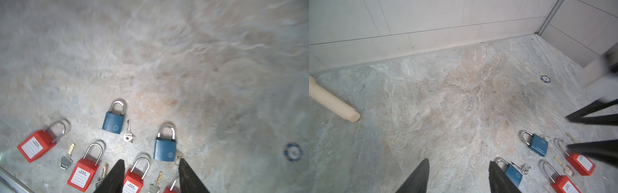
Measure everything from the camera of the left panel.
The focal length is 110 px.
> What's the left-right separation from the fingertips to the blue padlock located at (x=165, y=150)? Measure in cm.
Right: 3.6 centimeters
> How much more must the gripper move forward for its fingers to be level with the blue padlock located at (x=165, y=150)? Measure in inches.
3.8 inches
